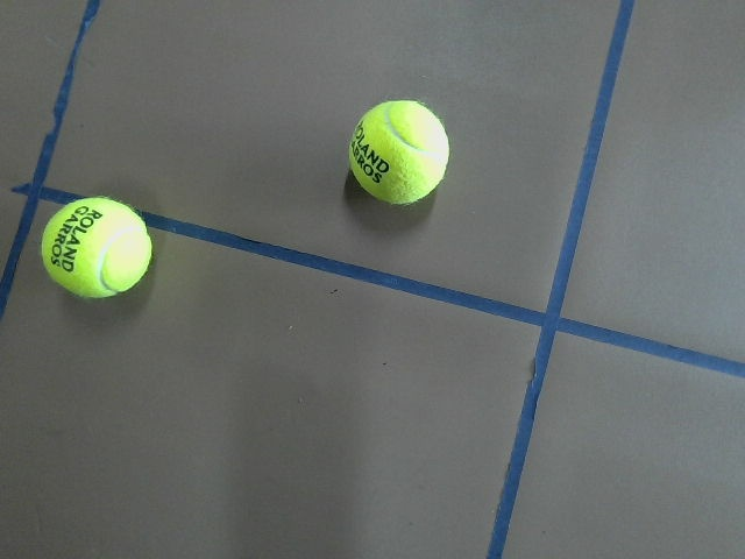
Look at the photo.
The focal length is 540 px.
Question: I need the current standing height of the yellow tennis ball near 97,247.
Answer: About 6.4 centimetres

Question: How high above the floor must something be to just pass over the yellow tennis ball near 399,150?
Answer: About 6.4 centimetres

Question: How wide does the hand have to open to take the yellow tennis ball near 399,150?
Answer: About 6.5 centimetres

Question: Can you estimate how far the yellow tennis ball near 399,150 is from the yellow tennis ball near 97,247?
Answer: About 20.3 centimetres

